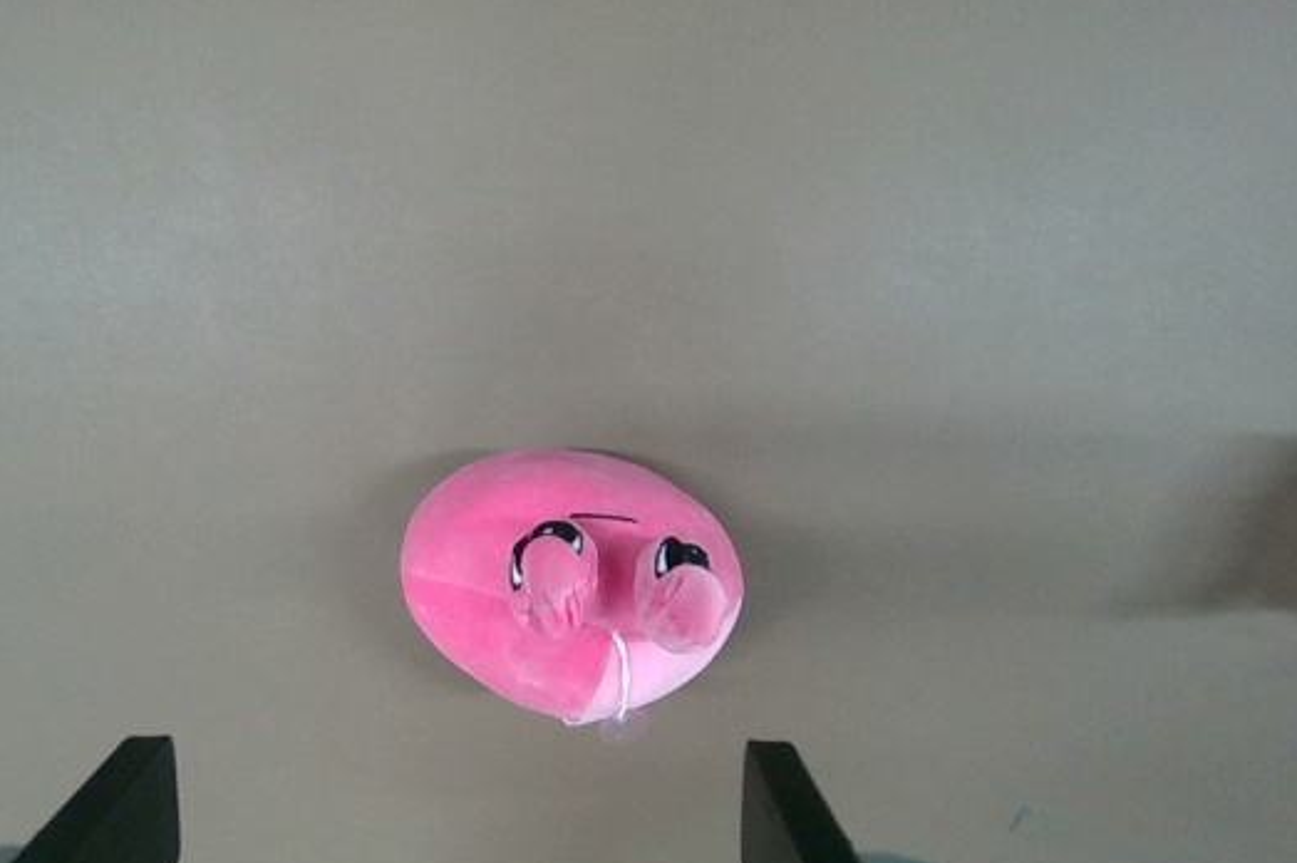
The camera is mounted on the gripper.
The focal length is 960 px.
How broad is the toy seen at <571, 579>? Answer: Around 184 mm
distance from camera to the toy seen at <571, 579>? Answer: Around 444 mm
